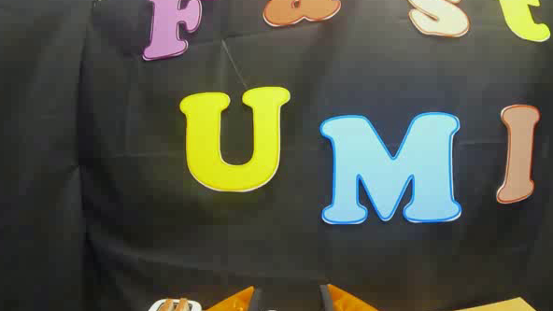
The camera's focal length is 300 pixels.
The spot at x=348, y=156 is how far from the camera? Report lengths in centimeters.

69.6 cm.

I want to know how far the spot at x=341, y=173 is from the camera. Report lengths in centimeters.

69.9 cm.

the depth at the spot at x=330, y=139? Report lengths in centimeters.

70.8 cm.

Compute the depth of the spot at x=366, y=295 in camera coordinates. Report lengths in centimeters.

69.5 cm.

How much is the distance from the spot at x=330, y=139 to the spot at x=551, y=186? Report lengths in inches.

27.6 in.

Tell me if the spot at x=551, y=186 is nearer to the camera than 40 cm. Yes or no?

No.

